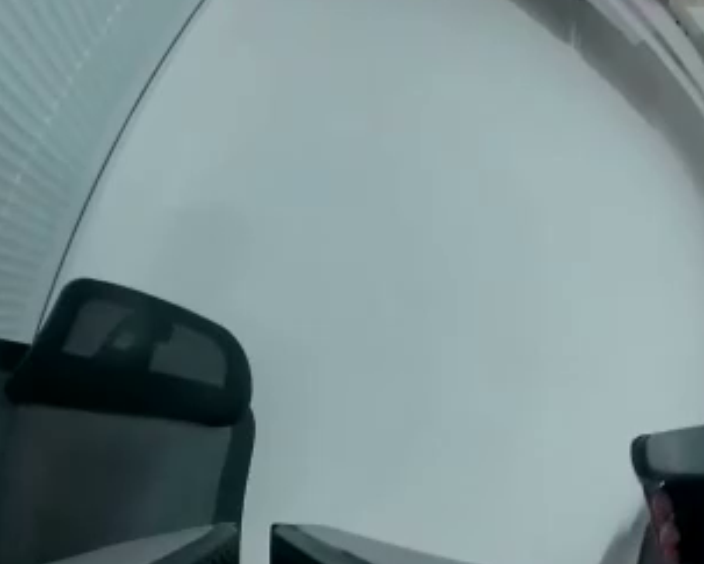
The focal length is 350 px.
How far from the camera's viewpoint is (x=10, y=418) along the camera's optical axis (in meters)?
0.251

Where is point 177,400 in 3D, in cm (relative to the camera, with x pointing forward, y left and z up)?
(45.1, 25.3, -17.2)

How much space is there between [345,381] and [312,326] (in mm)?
134

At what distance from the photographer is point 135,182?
58.3 centimetres

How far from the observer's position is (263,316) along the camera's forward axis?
67.7cm

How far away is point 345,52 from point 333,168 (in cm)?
32.2

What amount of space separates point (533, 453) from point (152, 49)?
1.206 m

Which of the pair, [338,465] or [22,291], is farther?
[338,465]

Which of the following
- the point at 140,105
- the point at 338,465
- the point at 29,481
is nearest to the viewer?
the point at 29,481

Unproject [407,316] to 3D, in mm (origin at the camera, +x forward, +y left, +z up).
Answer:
(765, -120, -72)

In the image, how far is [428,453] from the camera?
74.0 cm

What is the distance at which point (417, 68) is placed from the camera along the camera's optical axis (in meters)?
0.869

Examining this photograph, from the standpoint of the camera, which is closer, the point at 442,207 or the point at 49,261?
the point at 49,261

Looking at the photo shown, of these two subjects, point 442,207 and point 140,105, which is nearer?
point 140,105

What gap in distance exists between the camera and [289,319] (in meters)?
0.692

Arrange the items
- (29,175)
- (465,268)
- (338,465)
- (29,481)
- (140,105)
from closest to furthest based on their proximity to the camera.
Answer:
(29,481)
(29,175)
(140,105)
(338,465)
(465,268)

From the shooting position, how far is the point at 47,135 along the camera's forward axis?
350mm

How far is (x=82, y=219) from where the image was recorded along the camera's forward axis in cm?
48.6

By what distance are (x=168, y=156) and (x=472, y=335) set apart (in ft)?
2.479

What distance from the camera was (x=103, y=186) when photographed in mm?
513

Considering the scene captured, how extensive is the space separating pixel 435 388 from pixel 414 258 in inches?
11.24

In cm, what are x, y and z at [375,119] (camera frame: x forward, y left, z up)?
(80.6, -6.2, 36.9)

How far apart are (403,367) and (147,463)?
0.535 metres
